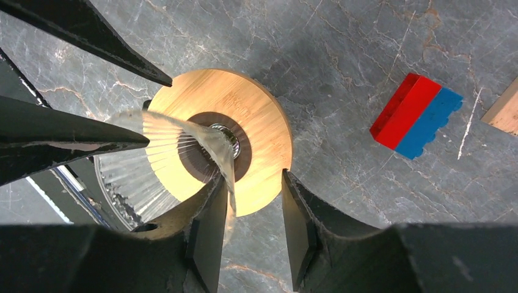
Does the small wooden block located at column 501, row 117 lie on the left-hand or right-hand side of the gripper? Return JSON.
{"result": "right"}
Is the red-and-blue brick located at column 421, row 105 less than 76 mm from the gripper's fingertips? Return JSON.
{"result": false}
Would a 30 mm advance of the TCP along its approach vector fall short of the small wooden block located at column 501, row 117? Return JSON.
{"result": true}
